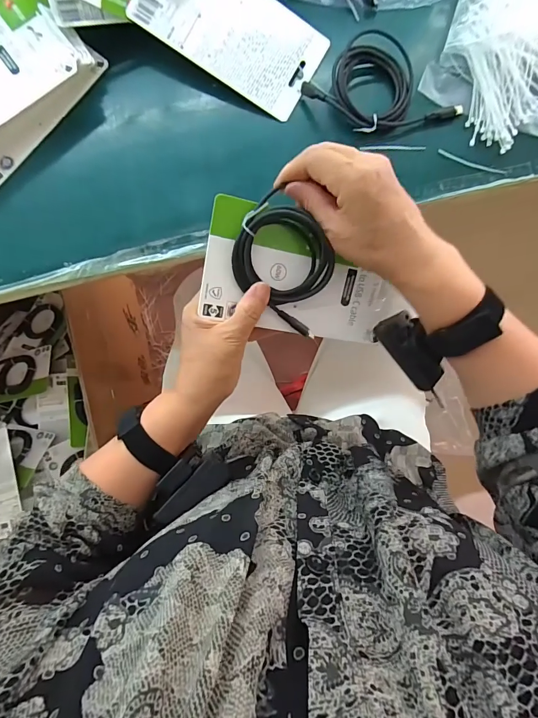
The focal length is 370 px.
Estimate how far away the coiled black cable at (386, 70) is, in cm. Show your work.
Edges: (362, 31), (449, 120)
Real span ≈ 12.4 cm
Span in pixels = √((449 − 362)² + (120 − 31)²) = 124 px
Depth = focal length × real span ÷ span in pixels = 370 × 12.4 ÷ 124 = 37.0 cm
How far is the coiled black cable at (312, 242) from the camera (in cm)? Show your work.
Edges: (272, 188), (312, 338)
Real span ≈ 13.0 cm
Span in pixels = √((312 − 272)² + (338 − 188)²) = 155 px
Depth = focal length × real span ÷ span in pixels = 370 × 13.0 ÷ 155 = 31.0 cm
